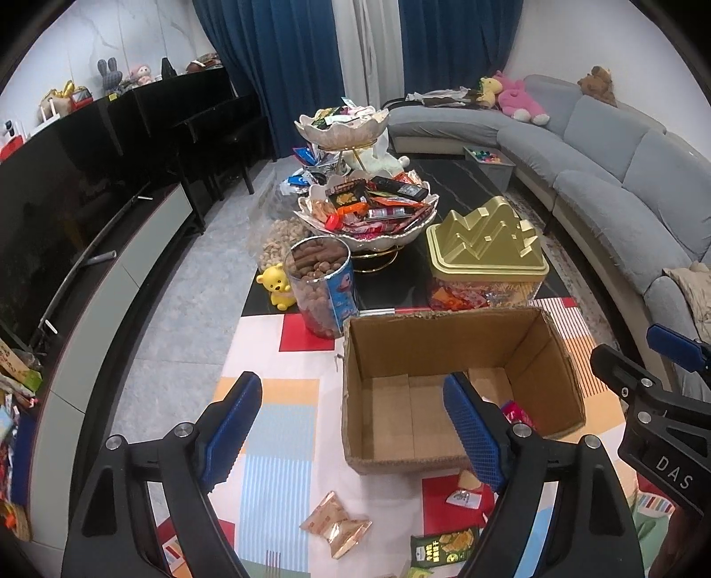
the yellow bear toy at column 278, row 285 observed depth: 47 cm
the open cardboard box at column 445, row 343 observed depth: 31 cm
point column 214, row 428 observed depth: 7 cm
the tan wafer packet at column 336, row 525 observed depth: 23 cm
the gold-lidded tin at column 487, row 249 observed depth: 37 cm
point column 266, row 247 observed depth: 49 cm
